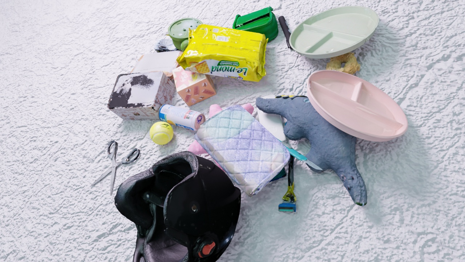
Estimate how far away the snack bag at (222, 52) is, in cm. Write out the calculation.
Edge pixels: (177, 58), (266, 72)
Real size parallel to the image plane ~ 25.3 cm
Apparent size = sqrt((266 - 177)**2 + (72 - 58)**2) = 90 px
Focal length ~ 330 px
Depth = focal length * real size / apparent size = 330 * 25.3 / 90 = 92.8 cm
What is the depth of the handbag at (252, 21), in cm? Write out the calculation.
Edge pixels: (232, 26), (277, 26)
Real size parallel to the image plane ~ 13.9 cm
Apparent size = 277 - 232 = 45 px
Depth = focal length * real size / apparent size = 330 * 13.9 / 45 = 101.9 cm
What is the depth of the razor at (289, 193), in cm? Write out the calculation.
Edge pixels: (290, 155), (290, 212)
Real size parallel to the image plane ~ 12.8 cm
Apparent size = 212 - 155 = 57 px
Depth = focal length * real size / apparent size = 330 * 12.8 / 57 = 74.1 cm
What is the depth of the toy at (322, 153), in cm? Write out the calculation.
Edge pixels: (256, 98), (367, 201)
Real size parallel to the image plane ~ 34.0 cm
Apparent size = sqrt((367 - 256)**2 + (201 - 98)**2) = 151 px
Depth = focal length * real size / apparent size = 330 * 34.0 / 151 = 74.3 cm
